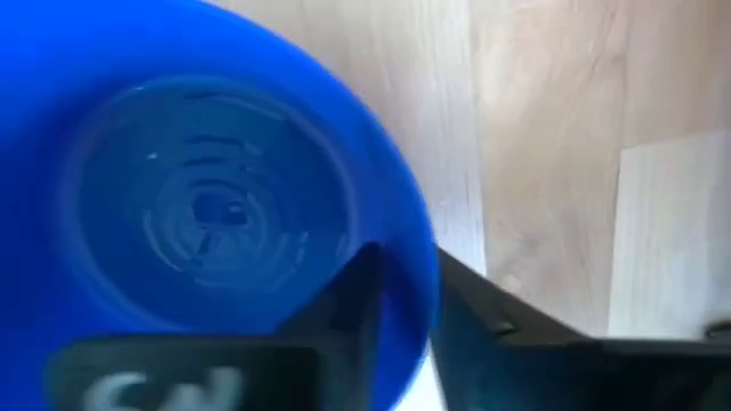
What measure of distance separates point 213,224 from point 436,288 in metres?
0.08

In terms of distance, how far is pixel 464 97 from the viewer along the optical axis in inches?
5.08

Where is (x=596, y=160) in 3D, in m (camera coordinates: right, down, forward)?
(0.088, -0.016, 0.138)

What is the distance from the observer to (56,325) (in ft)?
0.37

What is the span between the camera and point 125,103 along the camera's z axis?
111 millimetres

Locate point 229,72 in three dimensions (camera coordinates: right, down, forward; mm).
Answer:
(-38, -37, 105)

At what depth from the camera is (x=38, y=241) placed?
0.376 feet

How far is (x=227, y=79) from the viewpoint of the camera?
10.8 cm

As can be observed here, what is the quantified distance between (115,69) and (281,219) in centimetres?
6.4

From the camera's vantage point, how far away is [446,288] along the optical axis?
79 mm

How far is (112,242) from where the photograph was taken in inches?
4.89

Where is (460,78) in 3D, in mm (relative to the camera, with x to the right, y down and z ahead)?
(34, -43, 128)

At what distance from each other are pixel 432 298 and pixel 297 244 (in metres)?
0.06

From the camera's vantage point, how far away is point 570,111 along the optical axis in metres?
0.13

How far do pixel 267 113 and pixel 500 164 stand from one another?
84 millimetres

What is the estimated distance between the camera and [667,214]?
14.4 cm

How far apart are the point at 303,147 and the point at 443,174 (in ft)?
0.17

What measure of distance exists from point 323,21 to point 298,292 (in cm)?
9.4
